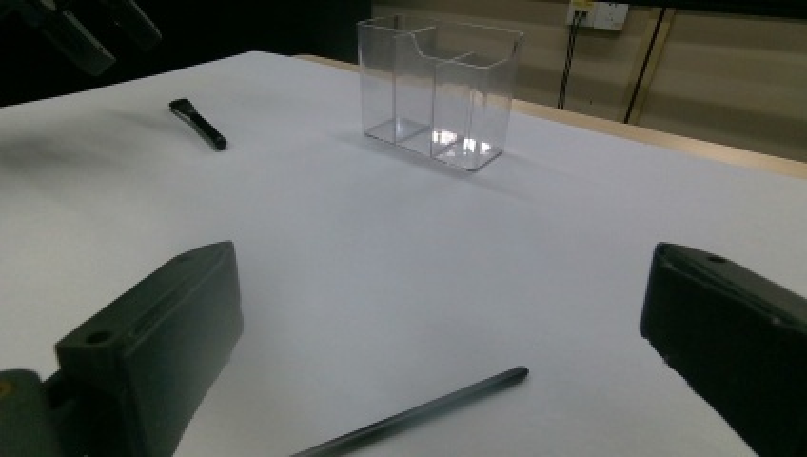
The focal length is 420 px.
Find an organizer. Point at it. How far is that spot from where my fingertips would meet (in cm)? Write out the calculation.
Where the fingertips would meet: at (435, 251), depth ≈ 11.2 cm
Organizer: at (438, 65), depth ≈ 31.2 cm
Forward = object depth − fingertip depth = 31.2 − 11.2 = 20.0 cm
Right of the fingertips ≈ 1.8 cm
Down from the fingertips ≈ -12.8 cm
Straight-line distance = √(forward² + right² + down²) = √(20.0² + 1.8² + (-12.8)²) = 23.8 cm
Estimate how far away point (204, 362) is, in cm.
7.3
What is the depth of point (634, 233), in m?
0.276
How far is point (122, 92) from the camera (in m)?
0.500
